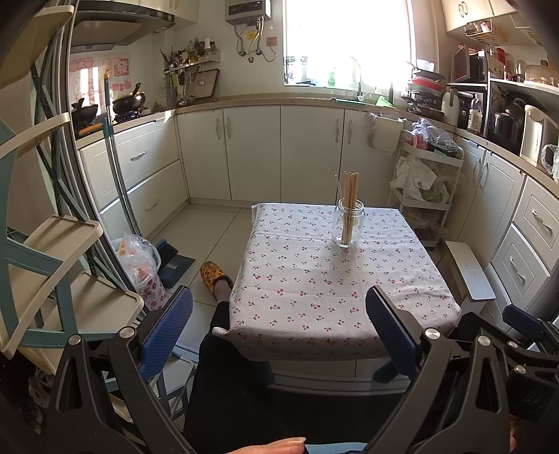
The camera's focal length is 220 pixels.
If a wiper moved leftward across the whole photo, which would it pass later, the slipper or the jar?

the slipper

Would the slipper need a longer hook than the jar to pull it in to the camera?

yes

